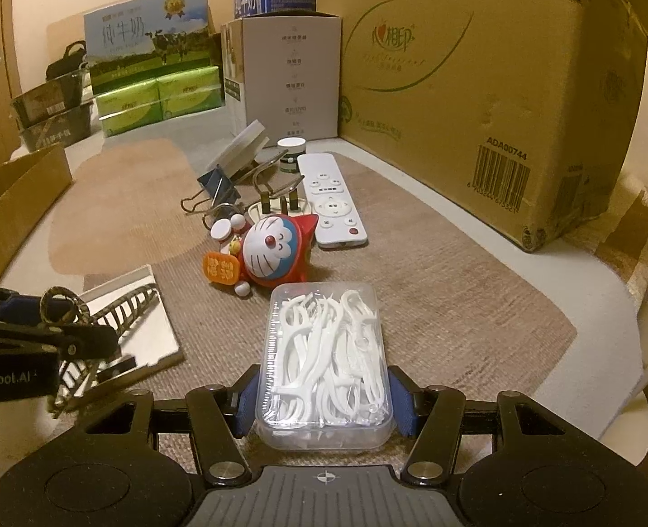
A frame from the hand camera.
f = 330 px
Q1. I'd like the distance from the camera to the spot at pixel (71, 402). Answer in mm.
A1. around 133 millimeters

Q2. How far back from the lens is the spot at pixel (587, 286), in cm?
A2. around 22.1 centimeters

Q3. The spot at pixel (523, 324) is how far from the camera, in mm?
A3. around 191 millimeters

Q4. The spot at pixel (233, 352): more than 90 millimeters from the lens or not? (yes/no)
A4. yes

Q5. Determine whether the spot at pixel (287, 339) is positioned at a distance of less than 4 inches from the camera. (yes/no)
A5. no

